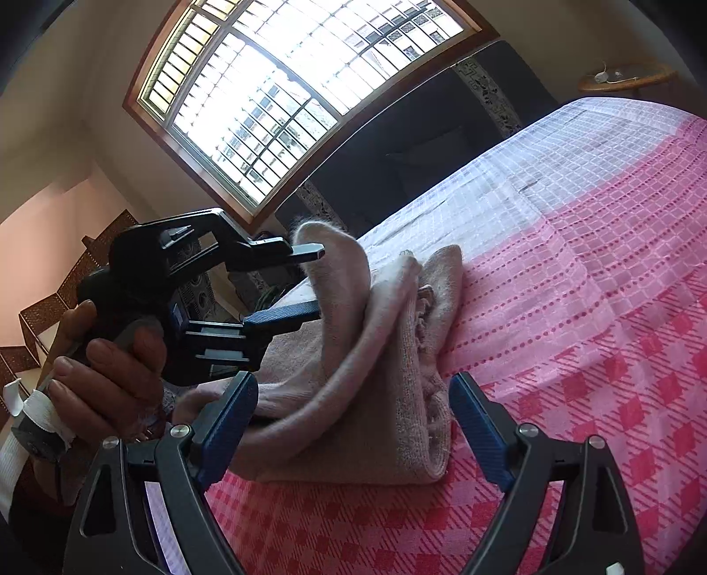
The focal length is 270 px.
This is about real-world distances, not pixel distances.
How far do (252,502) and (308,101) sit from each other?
183.6 centimetres

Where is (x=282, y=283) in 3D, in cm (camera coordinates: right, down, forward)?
(-45.8, -12.3, 171.2)

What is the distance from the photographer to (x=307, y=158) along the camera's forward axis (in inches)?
55.42

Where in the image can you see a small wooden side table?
[627,79]

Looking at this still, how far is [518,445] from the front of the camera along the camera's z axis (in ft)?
0.236

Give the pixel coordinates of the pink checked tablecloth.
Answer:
[596,309]

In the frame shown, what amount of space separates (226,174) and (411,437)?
219.7 centimetres

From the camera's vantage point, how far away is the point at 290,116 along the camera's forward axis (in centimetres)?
143.7

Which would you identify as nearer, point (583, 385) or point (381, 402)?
point (583, 385)

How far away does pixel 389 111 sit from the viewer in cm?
97.5

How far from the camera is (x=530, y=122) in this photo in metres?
0.746

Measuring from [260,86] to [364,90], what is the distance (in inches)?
27.62

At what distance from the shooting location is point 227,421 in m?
0.081

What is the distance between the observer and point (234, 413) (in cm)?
8.6

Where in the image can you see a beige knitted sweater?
(366, 389)

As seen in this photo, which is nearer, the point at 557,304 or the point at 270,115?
the point at 557,304

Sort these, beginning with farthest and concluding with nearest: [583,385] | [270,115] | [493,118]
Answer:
[270,115] → [493,118] → [583,385]

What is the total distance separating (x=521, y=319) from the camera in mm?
150

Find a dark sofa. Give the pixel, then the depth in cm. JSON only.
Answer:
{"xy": [424, 150], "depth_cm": 96.9}

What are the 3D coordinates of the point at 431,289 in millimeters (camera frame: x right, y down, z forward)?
(61, -11, 211)

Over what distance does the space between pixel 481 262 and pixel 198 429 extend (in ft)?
0.761

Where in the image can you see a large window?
(286, 88)
